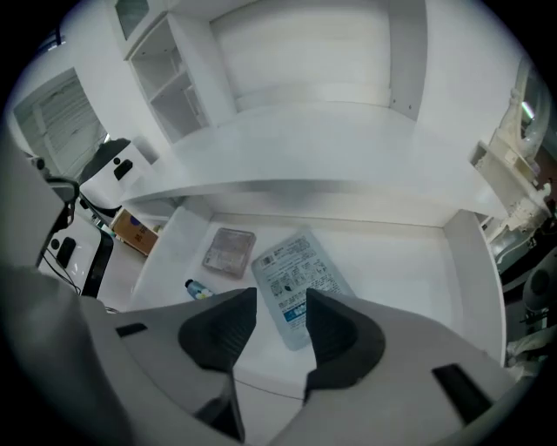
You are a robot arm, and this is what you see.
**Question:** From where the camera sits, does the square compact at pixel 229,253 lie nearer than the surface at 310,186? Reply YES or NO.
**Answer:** NO.

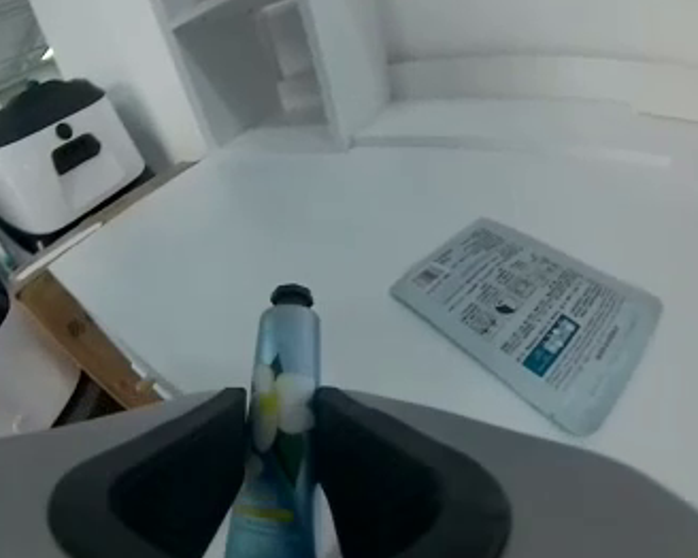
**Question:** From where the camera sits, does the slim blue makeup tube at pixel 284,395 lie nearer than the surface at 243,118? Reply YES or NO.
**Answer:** YES.

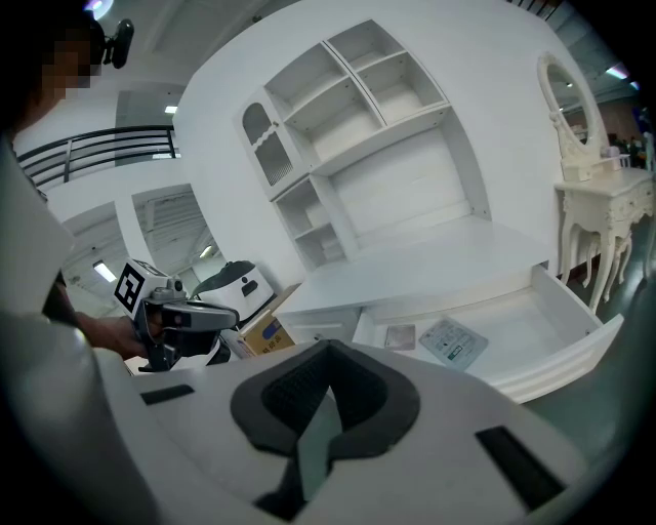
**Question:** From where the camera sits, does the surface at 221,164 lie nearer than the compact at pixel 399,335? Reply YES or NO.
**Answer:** NO.

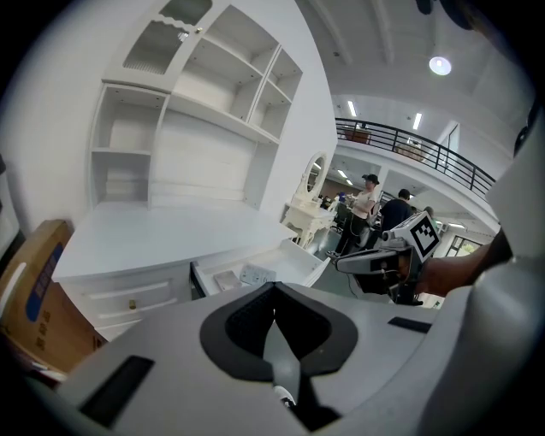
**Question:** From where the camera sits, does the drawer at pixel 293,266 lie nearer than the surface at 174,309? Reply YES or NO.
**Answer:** NO.

